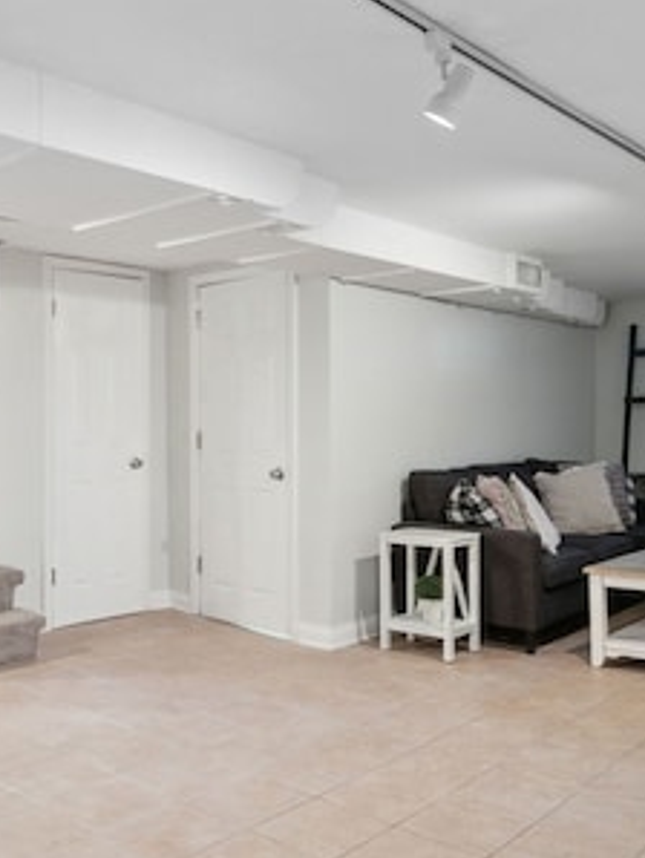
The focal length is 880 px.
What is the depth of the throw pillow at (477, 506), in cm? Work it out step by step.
Endpoints: (445, 515), (500, 515)
Real size ≈ 30.6 cm
Size in the image = 500 - 445 = 55 px
Depth = focal length · real size / size in the image = 880 · 30.6 / 55 = 489.6 cm
